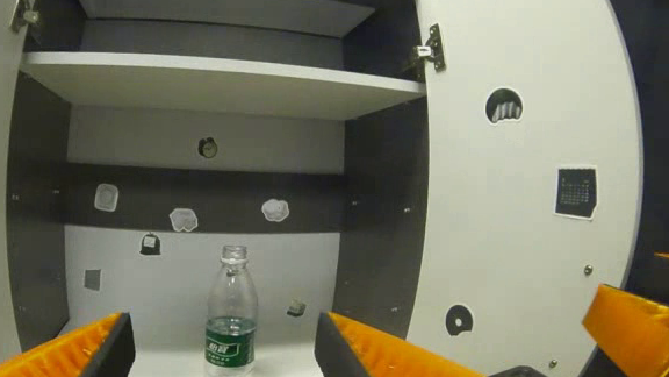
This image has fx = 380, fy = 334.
Query: From the camera, how far is the green label @ column 230, row 322? I need it in centimetres.
Result: 39.8 centimeters.
Query: Need depth of pixel column 440, row 220 from the camera. I need it in centimetres.
Result: 41.4 centimeters.
Query: How far from the camera would you say pixel column 242, row 336 is? I need it in centimetres.
Result: 40.0 centimeters.
Query: From the camera, how far is pixel column 539, row 120? I need it in centimetres.
Result: 29.3 centimeters.
Query: How far away from the viewer does pixel column 59, row 306 sit? I need it in centimetres.
Result: 44.0 centimeters.
Query: Give the depth of pixel column 5, row 200 relative to the camera. I need it in centimetres.
Result: 26.5 centimeters.
Query: depth of pixel column 35, row 93
I need it in centimetres.
Result: 32.5 centimeters.
Query: What's the distance from my viewpoint to pixel column 383, row 123? I need it in centimetres.
Result: 55.0 centimeters.
